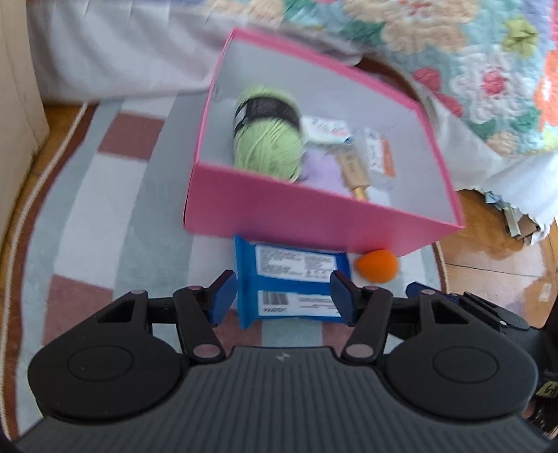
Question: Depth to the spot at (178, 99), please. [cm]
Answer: 29.7 centimeters

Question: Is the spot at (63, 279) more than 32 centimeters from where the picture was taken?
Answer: no

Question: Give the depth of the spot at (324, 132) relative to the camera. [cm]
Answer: 34.0 centimeters

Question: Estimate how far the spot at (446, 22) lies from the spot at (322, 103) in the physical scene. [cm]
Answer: 21.4 centimeters

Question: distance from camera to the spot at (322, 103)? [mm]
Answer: 338 millimeters

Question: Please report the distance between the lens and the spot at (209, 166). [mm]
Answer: 146 millimeters

